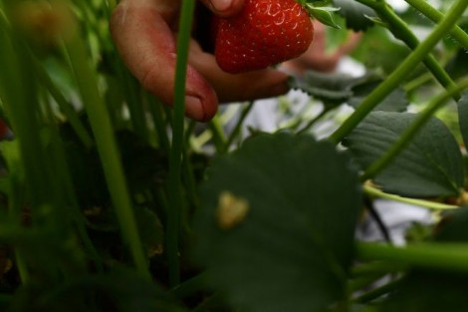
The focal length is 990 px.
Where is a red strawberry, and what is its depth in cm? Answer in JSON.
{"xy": [262, 31], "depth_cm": 35.7}
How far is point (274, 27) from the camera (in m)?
0.36
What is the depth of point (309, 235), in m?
0.27
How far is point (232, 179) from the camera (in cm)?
27.4
